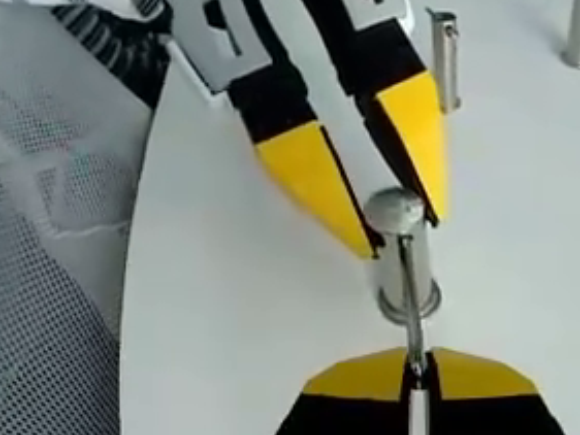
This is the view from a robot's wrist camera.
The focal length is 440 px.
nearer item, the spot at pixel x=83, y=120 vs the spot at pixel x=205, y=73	The spot at pixel x=205, y=73
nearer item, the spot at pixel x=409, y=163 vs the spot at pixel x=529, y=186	The spot at pixel x=409, y=163
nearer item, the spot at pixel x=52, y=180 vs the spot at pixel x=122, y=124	The spot at pixel x=52, y=180
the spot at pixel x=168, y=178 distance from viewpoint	281 mm
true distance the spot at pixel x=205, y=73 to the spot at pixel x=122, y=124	217 mm
